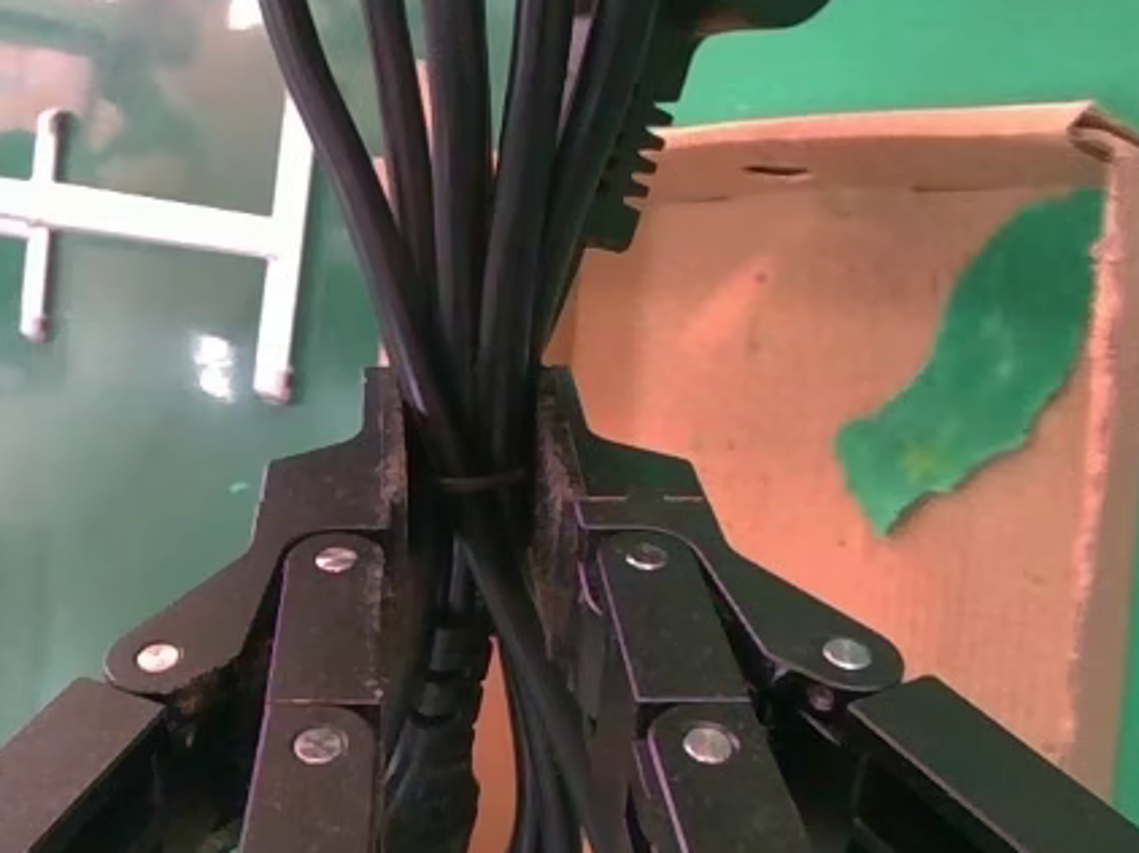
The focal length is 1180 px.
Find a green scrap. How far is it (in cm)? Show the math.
Position in the image: (967, 387)
Edges: (940, 325), (1045, 405)
Span in pixels = √((1045 − 940)² + (405 − 325)²) = 132 px
Actual span ≈ 3.1 cm
Depth = focal length × actual span ÷ span in pixels = 1180 × 3.1 ÷ 132 = 27.7 cm
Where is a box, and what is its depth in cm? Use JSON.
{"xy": [959, 608], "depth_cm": 29.5}
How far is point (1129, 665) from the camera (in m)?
0.268
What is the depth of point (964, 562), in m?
0.294
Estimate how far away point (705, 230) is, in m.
0.350
